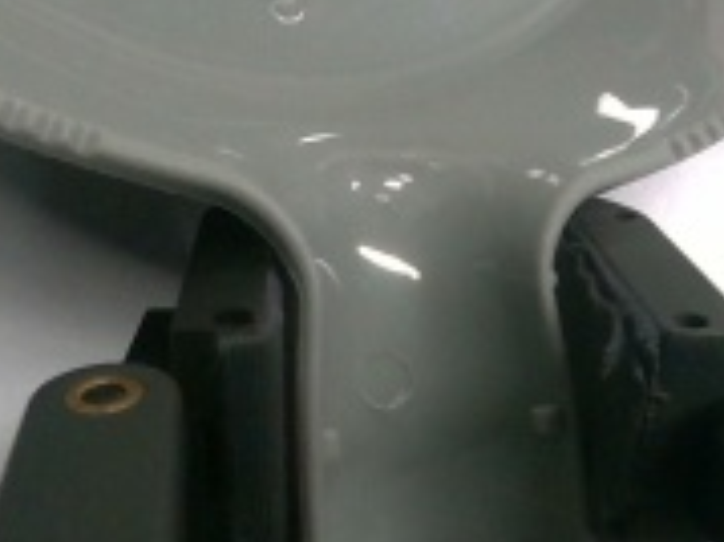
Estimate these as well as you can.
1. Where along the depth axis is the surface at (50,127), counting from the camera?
Around 82 mm
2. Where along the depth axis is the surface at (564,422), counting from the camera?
Around 93 mm
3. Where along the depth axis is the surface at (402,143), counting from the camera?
Around 108 mm
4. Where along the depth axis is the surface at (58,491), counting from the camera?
Around 64 mm
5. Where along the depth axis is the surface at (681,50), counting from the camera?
Around 127 mm
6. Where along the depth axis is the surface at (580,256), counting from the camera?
Around 97 mm
